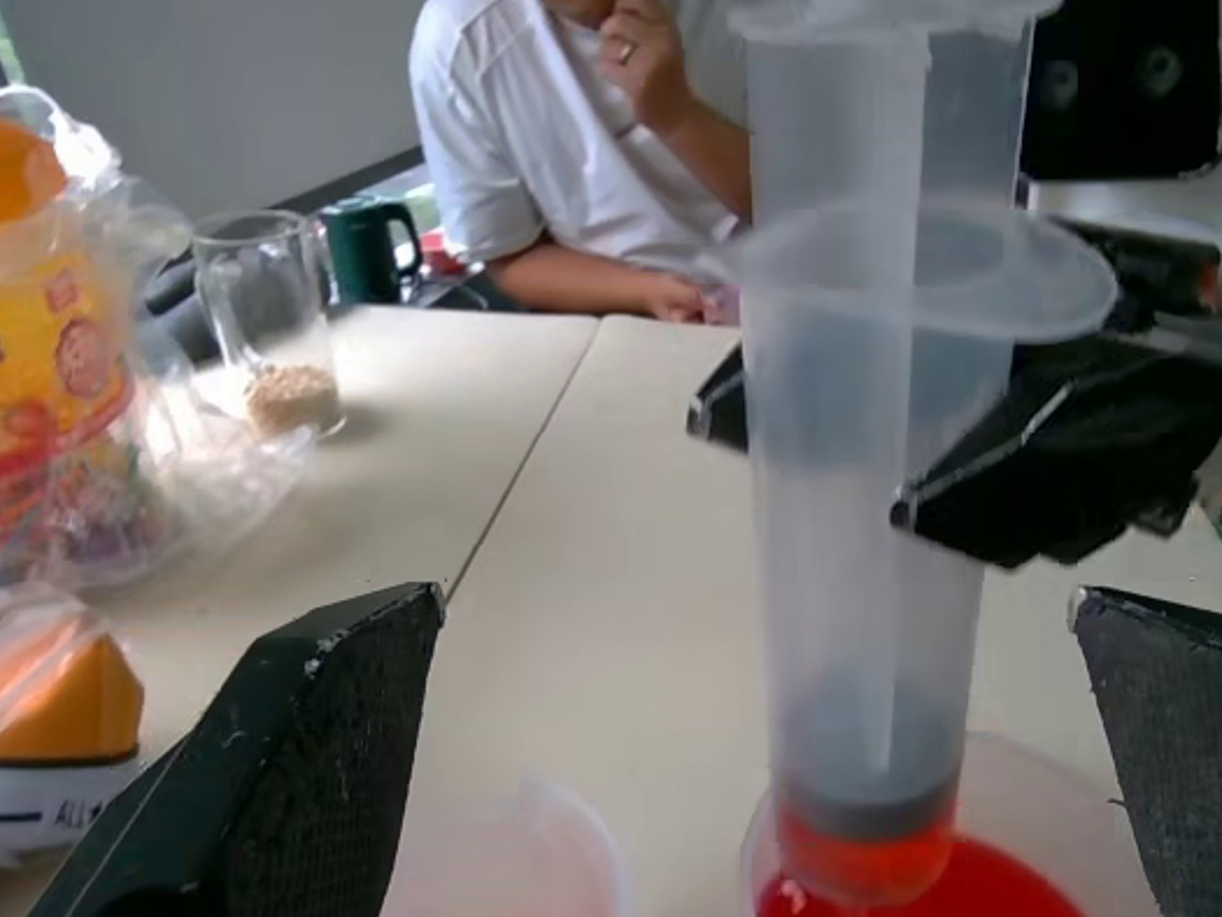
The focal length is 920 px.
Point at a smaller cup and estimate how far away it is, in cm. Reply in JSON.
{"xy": [261, 264], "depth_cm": 53.3}
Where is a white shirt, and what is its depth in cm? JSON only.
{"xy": [536, 147], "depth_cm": 95.9}
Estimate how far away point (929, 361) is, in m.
0.11
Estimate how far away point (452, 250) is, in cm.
105.3
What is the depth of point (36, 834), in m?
0.29
